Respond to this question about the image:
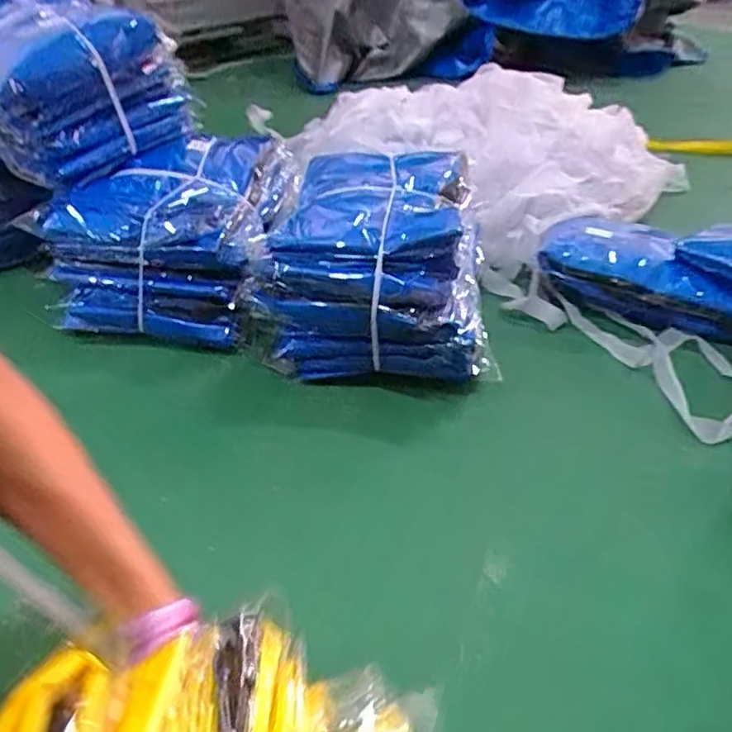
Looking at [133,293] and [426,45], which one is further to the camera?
[426,45]

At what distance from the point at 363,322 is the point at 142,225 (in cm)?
33.4

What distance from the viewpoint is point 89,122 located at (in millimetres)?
913

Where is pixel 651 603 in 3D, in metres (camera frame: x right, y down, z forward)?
(0.287, 0.239, 0.637)

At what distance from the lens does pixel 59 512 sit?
1.282 feet

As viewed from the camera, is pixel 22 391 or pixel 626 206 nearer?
pixel 22 391

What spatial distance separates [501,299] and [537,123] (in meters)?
0.439

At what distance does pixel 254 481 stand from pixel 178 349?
244mm

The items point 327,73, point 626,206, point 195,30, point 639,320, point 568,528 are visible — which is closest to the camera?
point 568,528

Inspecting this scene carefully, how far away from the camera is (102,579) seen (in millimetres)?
394

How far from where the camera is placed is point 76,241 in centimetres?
87.8

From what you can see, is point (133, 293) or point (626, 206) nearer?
point (133, 293)

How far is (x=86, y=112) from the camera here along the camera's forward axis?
89.3 cm

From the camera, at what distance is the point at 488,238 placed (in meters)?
1.158

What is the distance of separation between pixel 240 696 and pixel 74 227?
75.9cm

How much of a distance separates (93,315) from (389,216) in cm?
45.1

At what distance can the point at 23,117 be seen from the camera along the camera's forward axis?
2.830ft

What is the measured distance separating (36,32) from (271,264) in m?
0.494

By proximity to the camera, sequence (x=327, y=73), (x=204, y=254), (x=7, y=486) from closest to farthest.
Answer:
1. (x=7, y=486)
2. (x=204, y=254)
3. (x=327, y=73)

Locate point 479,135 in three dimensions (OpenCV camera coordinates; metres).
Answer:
(0.225, -0.456, 1.258)

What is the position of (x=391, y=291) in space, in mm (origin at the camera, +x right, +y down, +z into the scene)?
(31, -92, 777)

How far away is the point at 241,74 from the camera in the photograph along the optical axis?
2.319m

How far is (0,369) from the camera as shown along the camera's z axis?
402mm
